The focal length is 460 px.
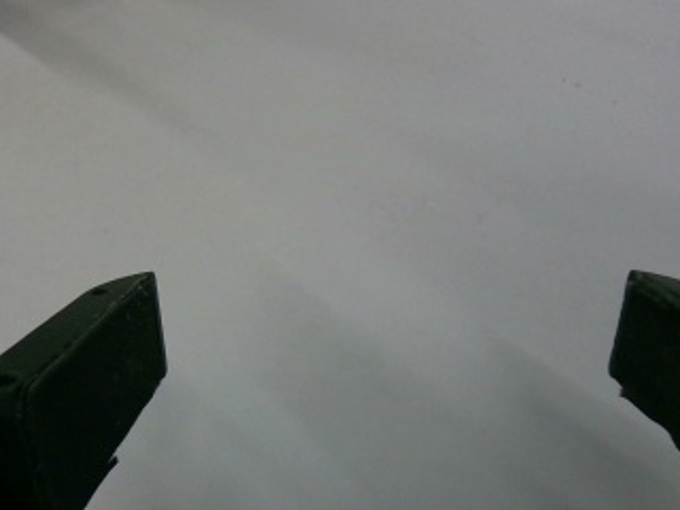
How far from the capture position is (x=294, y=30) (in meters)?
0.204

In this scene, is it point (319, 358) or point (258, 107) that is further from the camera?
point (258, 107)

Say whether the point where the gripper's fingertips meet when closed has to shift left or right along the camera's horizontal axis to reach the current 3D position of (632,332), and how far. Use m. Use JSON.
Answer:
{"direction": "right", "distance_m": 0.043}

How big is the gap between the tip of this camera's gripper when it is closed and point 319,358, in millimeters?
29

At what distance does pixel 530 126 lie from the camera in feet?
0.534

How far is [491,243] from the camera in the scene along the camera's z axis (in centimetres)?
13.9

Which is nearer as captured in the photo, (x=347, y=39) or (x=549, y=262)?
(x=549, y=262)

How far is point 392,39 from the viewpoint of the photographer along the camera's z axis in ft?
0.640

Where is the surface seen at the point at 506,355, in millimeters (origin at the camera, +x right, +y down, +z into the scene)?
(44, 27, 121)

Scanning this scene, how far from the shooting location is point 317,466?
0.111 metres

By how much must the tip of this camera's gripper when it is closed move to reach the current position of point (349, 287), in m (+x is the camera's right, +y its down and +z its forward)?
(-0.007, 0.003, 0.023)

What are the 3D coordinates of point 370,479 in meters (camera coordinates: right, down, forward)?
(0.007, 0.053, 0.109)

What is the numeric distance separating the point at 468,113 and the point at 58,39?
0.632 ft

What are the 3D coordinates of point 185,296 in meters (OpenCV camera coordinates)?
(-0.046, 0.012, 0.139)

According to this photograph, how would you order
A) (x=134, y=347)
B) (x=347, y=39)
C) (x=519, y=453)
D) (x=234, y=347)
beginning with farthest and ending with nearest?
(x=347, y=39) → (x=234, y=347) → (x=519, y=453) → (x=134, y=347)

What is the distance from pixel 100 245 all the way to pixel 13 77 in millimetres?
113

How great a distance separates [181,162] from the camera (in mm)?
168

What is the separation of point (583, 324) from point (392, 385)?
54 millimetres

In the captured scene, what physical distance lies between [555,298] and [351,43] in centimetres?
13.4

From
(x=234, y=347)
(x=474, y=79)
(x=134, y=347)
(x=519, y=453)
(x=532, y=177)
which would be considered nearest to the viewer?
(x=134, y=347)

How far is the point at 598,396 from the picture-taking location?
0.373 ft

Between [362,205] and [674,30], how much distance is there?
0.151m

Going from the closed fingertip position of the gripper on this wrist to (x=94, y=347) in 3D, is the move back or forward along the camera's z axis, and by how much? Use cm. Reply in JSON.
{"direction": "back", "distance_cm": 4.5}

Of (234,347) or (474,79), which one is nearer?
(234,347)

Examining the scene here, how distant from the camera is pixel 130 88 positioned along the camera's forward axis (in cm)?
19.3

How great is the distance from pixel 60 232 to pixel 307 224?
8.4 cm

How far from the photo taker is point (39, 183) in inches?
6.63
